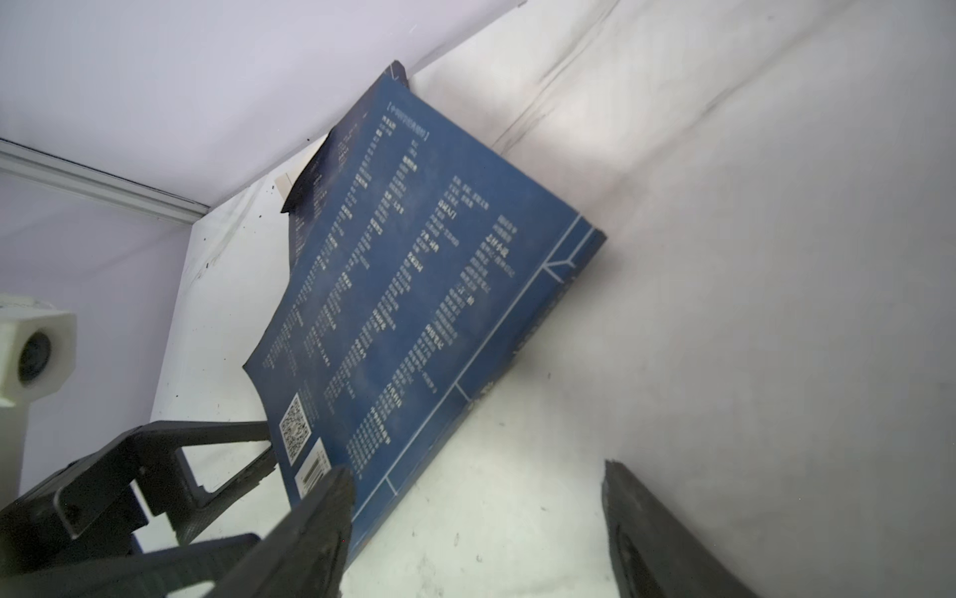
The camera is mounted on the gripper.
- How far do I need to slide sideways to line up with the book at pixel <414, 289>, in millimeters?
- 23 millimeters left
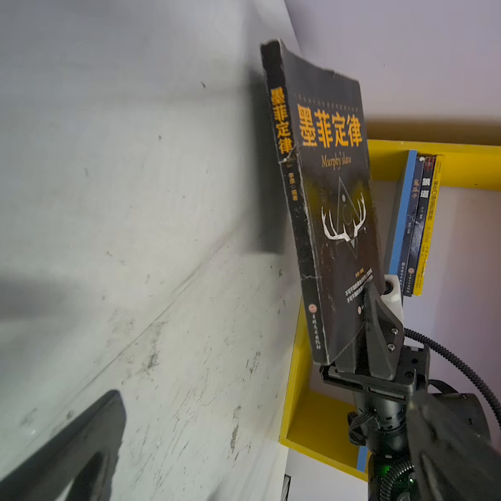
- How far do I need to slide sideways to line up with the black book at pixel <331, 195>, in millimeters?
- 54 millimeters right
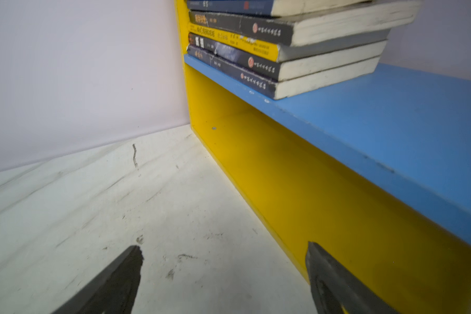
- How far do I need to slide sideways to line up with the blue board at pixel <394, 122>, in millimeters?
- 120 millimeters right
